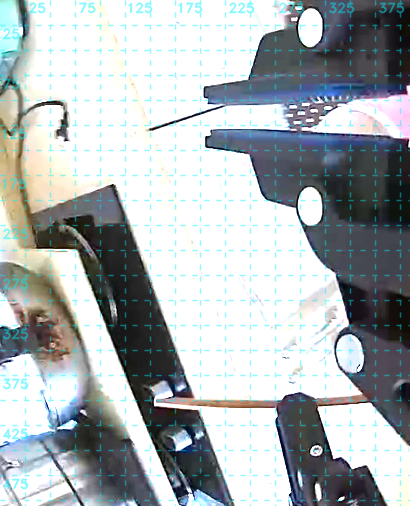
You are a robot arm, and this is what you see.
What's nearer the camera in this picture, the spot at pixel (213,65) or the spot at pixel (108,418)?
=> the spot at pixel (213,65)
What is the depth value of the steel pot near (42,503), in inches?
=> 27.3 inches
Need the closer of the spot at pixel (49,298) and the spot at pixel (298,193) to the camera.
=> the spot at pixel (298,193)
